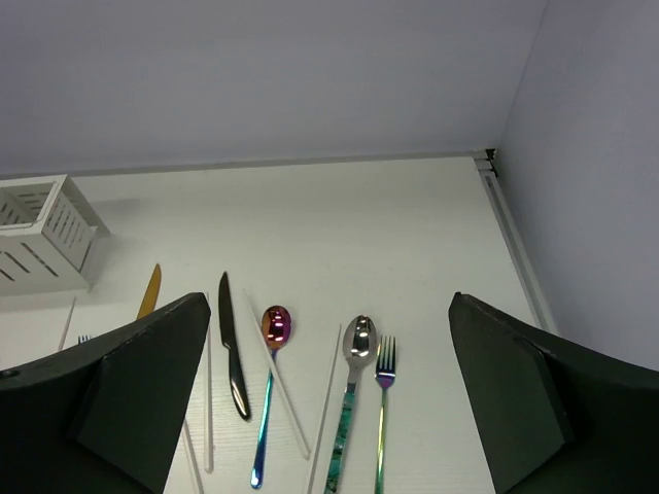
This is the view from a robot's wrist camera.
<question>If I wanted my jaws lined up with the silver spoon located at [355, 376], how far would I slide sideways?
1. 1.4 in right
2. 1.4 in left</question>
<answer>1</answer>
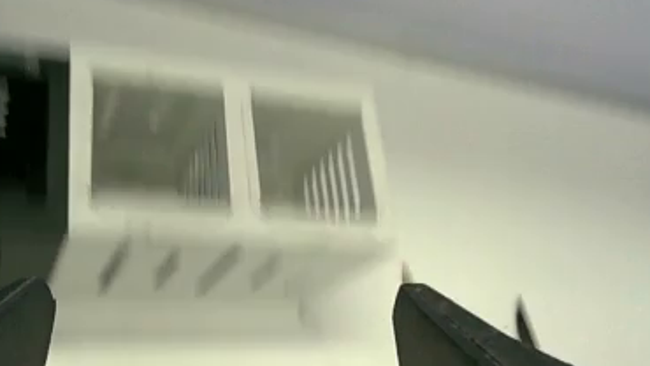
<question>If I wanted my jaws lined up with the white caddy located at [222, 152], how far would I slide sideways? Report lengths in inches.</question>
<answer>0.4 in left.</answer>
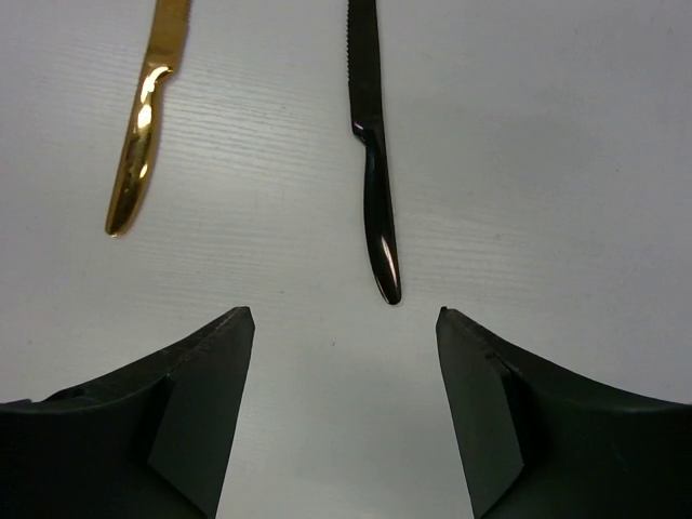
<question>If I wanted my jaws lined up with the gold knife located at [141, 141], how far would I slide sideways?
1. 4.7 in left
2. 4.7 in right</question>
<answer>1</answer>
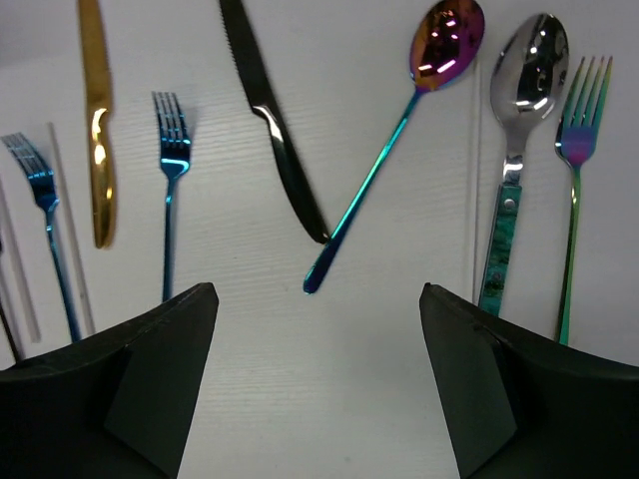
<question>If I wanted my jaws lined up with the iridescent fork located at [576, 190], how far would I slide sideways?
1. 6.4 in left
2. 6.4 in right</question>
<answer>2</answer>
